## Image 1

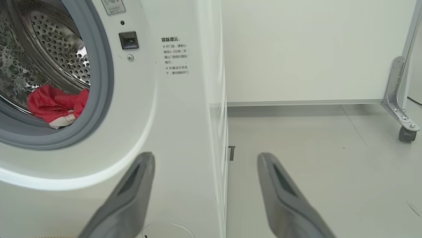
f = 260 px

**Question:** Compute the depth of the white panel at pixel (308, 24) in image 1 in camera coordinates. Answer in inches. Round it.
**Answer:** Around 32 inches

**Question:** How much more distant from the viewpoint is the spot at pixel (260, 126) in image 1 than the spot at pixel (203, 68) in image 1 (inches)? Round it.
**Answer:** Around 26 inches

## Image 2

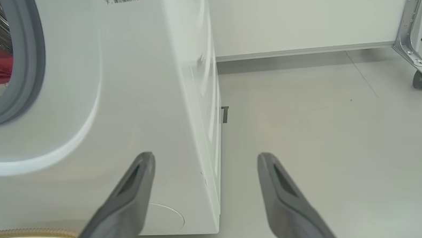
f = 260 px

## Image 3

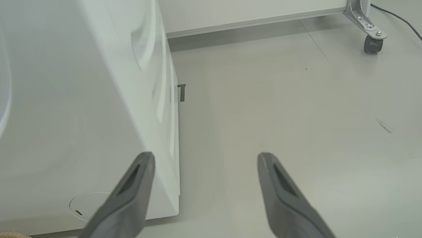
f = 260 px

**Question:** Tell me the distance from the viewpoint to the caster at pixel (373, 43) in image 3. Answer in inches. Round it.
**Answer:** Around 29 inches

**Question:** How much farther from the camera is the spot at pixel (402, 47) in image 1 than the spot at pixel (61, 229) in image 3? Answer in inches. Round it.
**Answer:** 17 inches

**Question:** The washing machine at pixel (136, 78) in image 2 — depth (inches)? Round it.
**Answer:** Around 10 inches

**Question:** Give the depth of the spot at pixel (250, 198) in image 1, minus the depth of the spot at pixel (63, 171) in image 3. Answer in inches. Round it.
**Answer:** 14 inches

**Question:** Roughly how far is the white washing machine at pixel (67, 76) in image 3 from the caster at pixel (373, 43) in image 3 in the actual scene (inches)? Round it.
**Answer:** Around 31 inches

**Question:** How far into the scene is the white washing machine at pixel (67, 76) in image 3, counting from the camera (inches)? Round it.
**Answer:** Around 9 inches

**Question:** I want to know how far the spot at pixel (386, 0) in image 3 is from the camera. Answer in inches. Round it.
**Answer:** Around 39 inches

